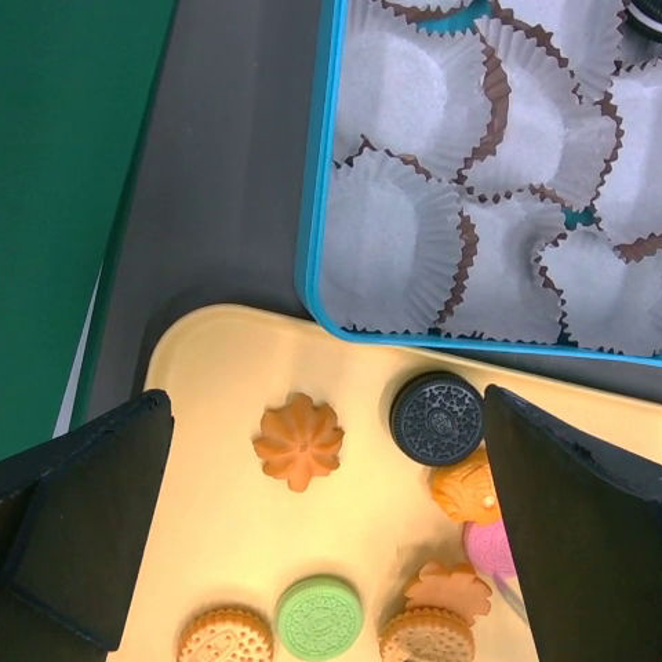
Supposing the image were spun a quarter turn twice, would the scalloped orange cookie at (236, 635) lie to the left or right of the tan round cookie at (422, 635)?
right
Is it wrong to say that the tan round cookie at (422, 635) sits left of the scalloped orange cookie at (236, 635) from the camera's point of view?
yes
